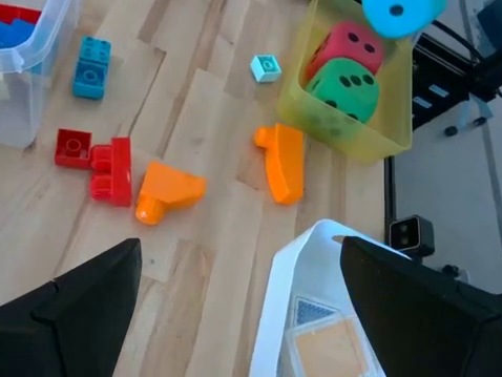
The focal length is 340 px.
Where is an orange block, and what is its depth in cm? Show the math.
Pixel: (278, 139)
Edges: (278, 124), (278, 203)
Size in pixels = 203 - 124 = 79 px
Real size ≈ 9.9 cm
Distance from the camera = focal length * real size / size in pixels = 340 * 9.9 / 79 = 42.6 cm
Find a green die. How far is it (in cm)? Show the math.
Pixel: (343, 86)
Edges: (319, 70), (376, 102)
Size in pixels = sqrt((376 - 319)^2 + (102 - 70)^2) = 65 px
Real size ≈ 8.4 cm
Distance from the camera = focal length * real size / size in pixels = 340 * 8.4 / 65 = 43.9 cm
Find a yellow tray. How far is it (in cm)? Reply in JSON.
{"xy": [374, 140], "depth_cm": 44.0}
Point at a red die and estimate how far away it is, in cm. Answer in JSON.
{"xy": [353, 42], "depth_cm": 46.8}
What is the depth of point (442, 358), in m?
0.066
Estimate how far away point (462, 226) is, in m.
1.874
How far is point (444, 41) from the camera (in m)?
0.723
